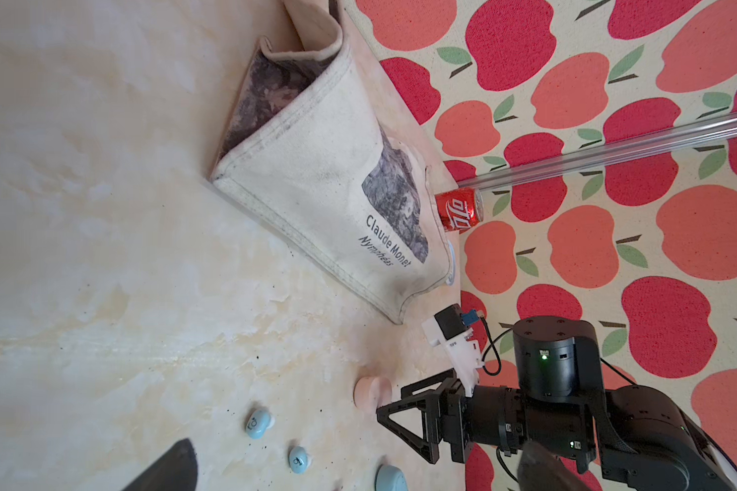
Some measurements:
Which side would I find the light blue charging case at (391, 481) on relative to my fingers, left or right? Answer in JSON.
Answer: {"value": "right"}
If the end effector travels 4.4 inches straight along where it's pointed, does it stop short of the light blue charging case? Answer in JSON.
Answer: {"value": true}
